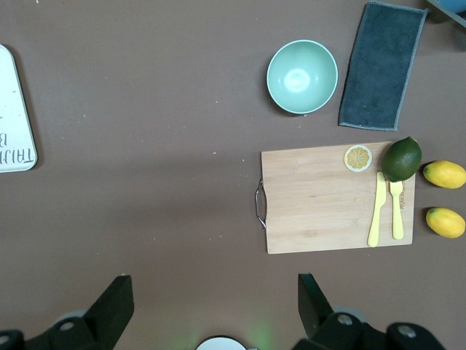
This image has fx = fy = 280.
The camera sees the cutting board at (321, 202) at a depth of 621 millimetres.
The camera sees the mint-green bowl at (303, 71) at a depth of 563 millimetres.
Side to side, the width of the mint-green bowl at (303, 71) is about 134 millimetres.
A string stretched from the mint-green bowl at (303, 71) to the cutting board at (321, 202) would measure 280 millimetres.
